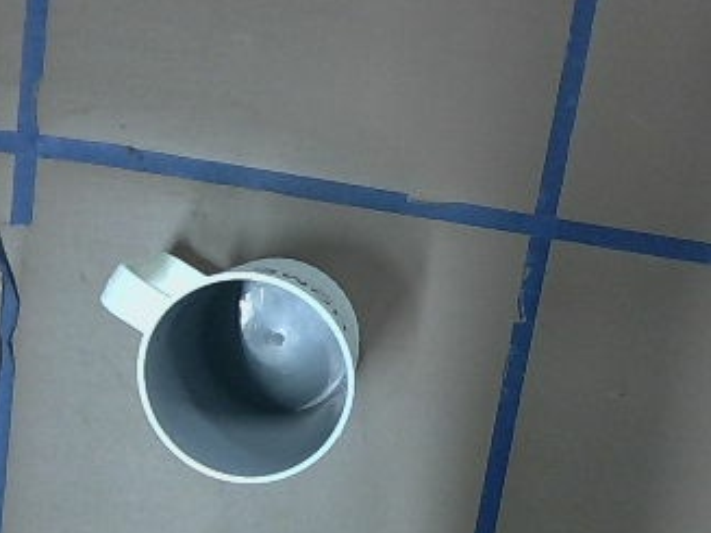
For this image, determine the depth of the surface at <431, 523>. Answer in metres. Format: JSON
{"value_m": 0.483}
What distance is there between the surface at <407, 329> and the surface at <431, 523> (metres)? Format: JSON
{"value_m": 0.097}
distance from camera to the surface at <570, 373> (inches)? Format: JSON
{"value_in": 18.6}
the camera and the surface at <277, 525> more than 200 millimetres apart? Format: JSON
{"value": true}
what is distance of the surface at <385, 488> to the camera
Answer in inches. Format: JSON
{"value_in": 19.0}
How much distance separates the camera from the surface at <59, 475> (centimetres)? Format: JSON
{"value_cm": 49.1}
